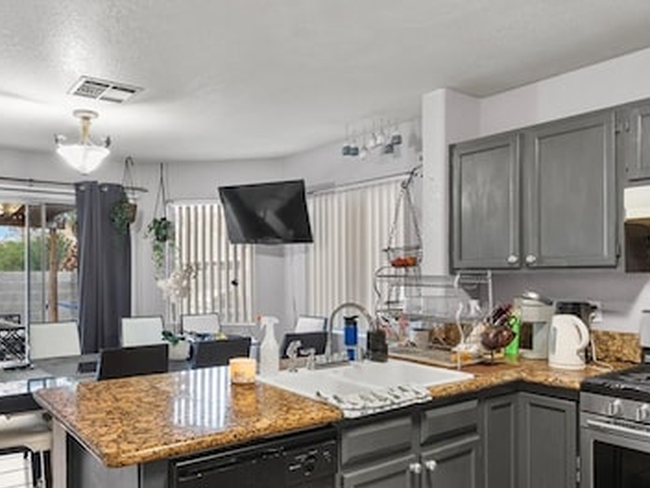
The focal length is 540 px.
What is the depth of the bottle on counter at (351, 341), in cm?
289.3
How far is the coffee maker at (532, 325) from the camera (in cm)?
294.5
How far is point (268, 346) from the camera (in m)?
2.410
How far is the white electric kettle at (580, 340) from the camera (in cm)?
265.2
